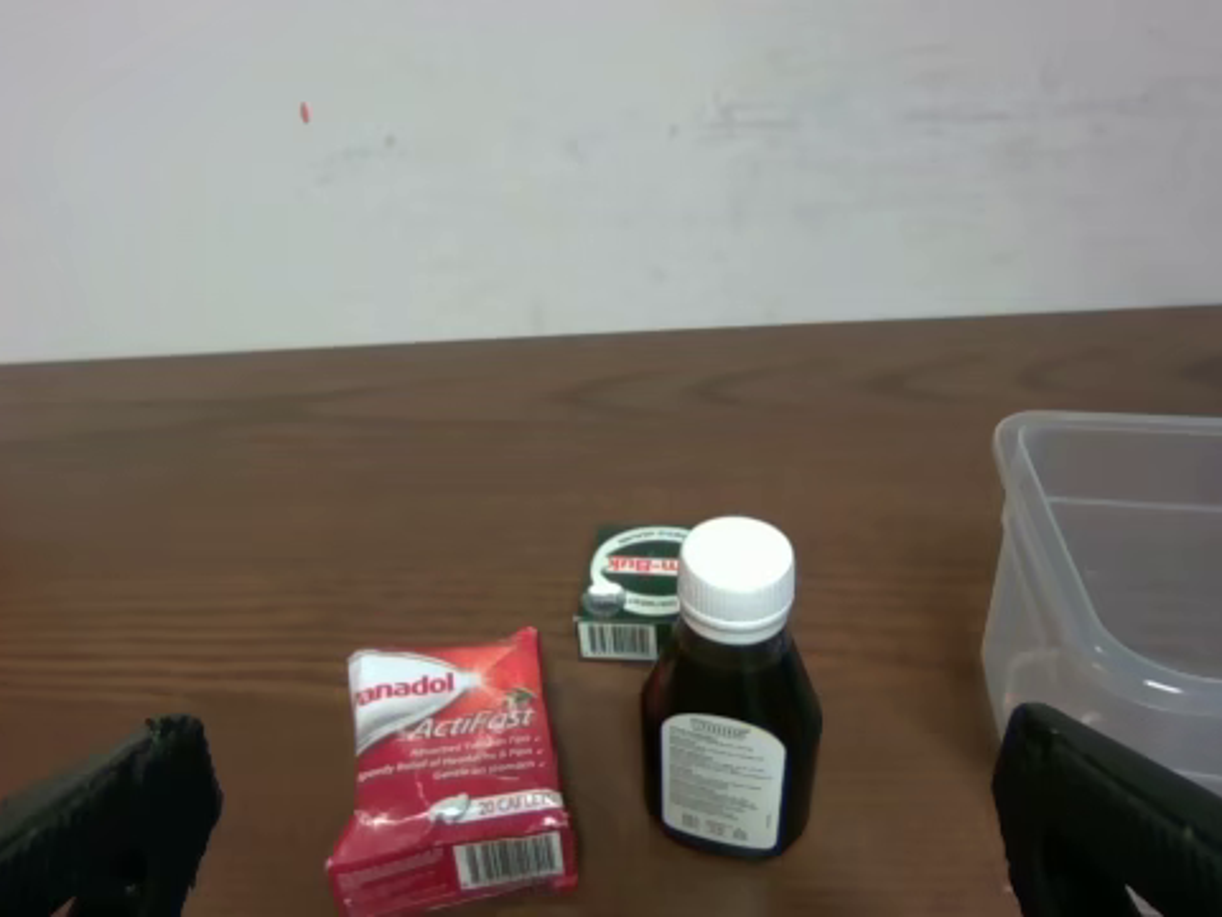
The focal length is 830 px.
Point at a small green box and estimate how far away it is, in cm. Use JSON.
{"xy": [625, 615], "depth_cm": 32.5}
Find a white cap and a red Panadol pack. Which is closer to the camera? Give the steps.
White cap: at (734, 551), depth ≈ 21.4 cm
Red Panadol pack: at (456, 836), depth ≈ 23.7 cm
Comparison: 21.4 < 23.7
Answer: white cap
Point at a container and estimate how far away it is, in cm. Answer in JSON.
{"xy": [1197, 559], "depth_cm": 31.1}
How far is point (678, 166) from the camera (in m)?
0.555
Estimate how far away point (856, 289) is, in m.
0.596
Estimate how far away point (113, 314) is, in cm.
62.1
